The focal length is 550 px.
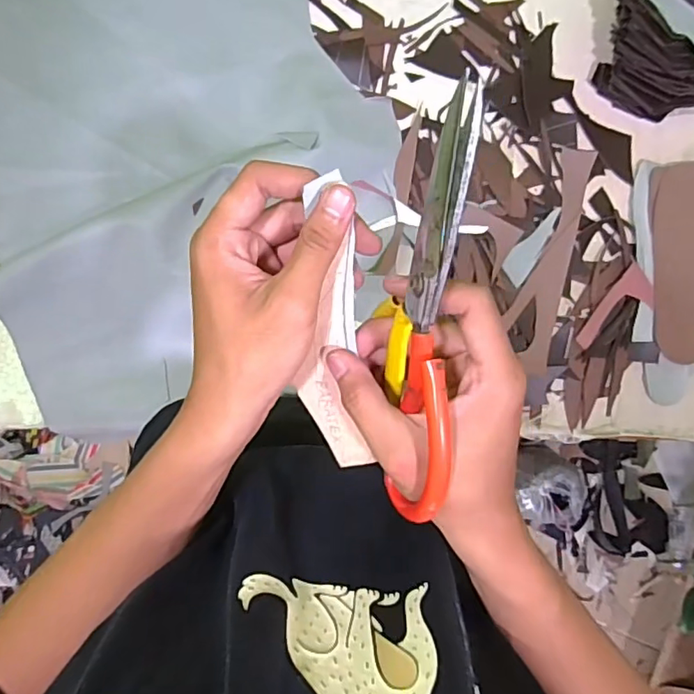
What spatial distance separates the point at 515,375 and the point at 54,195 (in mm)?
541

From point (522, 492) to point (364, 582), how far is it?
105.9cm

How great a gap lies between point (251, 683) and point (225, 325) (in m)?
0.150

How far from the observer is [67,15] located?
0.571 meters

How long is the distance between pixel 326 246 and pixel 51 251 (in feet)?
1.365

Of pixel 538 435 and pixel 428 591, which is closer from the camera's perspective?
pixel 428 591

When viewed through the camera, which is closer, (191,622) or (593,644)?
(191,622)

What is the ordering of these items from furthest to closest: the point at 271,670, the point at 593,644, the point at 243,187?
the point at 593,644
the point at 243,187
the point at 271,670

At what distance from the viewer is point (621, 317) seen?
27.26 inches

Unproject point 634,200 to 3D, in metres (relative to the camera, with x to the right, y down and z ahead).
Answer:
(0.357, -0.185, 0.691)

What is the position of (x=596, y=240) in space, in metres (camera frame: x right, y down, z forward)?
(0.310, -0.136, 0.692)

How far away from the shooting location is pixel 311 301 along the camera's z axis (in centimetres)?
25.9

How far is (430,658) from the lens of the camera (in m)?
0.257

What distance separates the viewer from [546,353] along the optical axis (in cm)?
67.3

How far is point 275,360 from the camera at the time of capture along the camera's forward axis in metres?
0.262

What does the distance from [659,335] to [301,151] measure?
1.619 ft

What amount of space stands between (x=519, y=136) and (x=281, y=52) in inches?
11.87

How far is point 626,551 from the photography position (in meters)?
1.455

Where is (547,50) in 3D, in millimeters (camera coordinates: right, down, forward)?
(244, -365, 667)

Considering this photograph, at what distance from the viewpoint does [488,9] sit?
0.653m

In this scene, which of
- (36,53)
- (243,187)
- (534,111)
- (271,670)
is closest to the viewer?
(271,670)

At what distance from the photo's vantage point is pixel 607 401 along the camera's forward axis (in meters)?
0.699

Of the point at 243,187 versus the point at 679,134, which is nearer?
the point at 243,187
